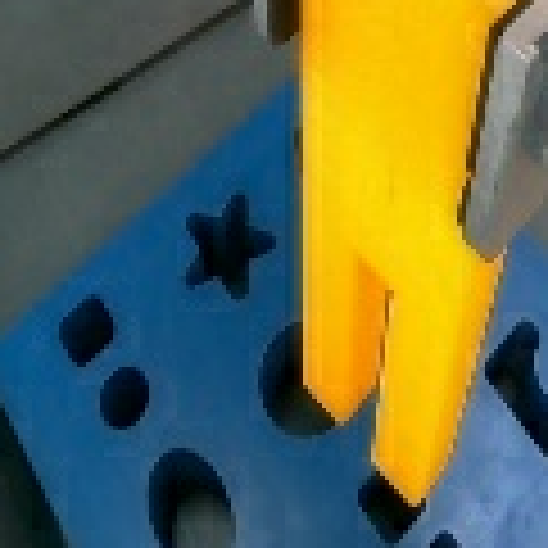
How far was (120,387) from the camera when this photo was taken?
0.34m

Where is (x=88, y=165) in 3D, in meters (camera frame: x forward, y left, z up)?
(0.440, 0.111, 0.050)

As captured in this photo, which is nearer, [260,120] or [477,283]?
[477,283]

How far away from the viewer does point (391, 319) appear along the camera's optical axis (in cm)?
18.5

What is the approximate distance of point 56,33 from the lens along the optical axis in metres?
0.44

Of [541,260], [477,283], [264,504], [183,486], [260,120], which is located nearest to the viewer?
[477,283]

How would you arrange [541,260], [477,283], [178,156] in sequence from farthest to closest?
[178,156] > [541,260] > [477,283]

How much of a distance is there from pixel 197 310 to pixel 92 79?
0.551 ft

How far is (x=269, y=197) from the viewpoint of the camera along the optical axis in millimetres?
359

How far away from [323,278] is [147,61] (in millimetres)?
292

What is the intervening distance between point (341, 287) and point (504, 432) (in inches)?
5.69

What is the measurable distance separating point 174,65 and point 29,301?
142mm

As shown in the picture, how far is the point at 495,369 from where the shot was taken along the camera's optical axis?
34.7cm

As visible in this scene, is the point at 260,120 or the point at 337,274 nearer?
the point at 337,274

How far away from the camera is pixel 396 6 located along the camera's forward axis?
12.8cm

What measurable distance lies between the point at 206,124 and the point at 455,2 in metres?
0.34

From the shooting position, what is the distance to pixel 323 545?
297 mm

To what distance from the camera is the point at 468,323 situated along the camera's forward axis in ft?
0.55

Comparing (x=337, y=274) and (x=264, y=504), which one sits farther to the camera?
(x=264, y=504)

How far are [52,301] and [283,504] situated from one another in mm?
135

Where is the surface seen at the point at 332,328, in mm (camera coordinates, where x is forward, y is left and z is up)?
(213, -18, -12)

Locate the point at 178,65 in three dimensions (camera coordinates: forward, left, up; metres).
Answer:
(0.461, 0.060, 0.101)

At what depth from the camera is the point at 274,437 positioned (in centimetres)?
31.5
